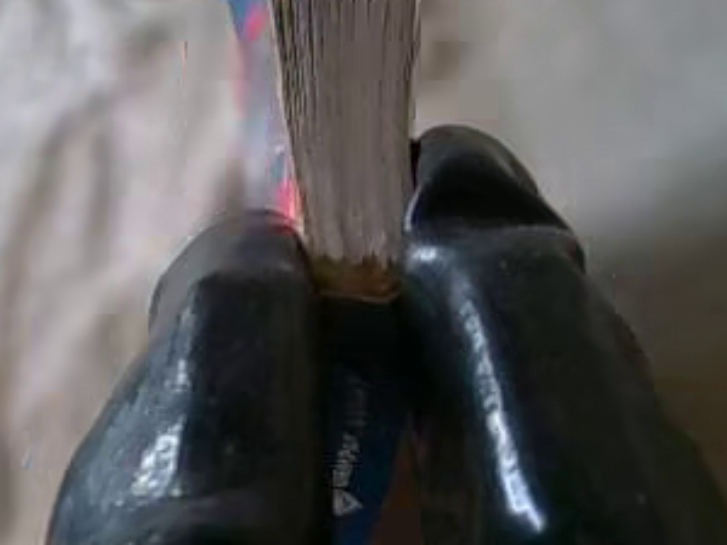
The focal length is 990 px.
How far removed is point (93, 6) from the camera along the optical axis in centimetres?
42.3

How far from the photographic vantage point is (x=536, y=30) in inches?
10.02

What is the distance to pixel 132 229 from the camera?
0.383 meters

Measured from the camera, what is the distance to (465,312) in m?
0.068

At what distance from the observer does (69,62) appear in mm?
435

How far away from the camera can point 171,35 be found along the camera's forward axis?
1.241 ft

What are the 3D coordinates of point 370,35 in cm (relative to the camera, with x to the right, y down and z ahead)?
(0.0, -1.9, 7.9)

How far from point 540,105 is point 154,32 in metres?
0.193

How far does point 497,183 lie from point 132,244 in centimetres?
31.7

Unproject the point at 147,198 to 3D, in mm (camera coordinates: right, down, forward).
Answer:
(-85, -28, 377)

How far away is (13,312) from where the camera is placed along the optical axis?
0.454 metres

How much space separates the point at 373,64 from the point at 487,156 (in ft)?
0.043

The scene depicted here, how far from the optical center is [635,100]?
9.03 inches

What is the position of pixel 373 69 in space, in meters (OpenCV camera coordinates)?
(0.001, -0.016, 0.079)

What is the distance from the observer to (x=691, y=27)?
0.726 ft
